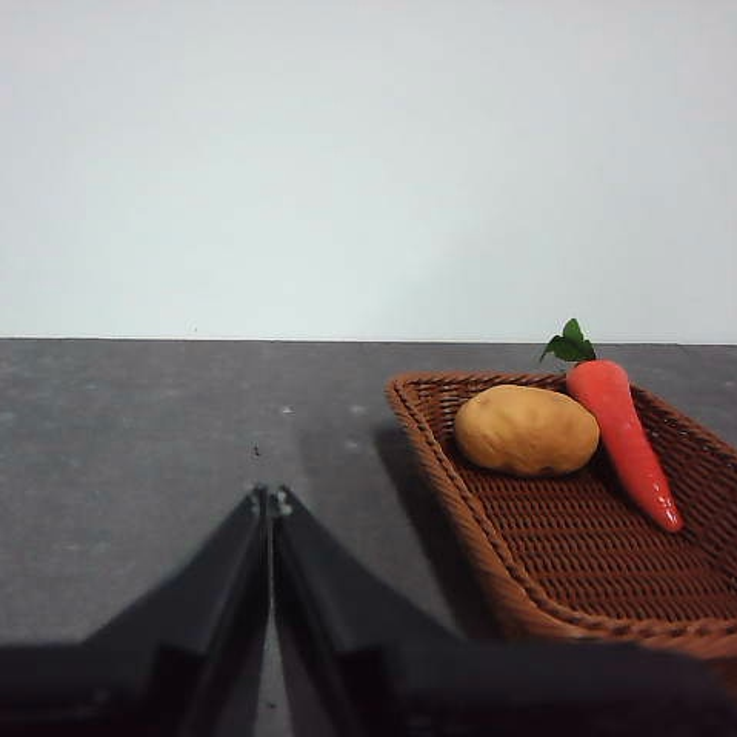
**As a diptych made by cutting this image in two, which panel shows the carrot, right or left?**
right

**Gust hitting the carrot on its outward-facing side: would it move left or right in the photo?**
left

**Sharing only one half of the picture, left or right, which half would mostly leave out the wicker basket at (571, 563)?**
left

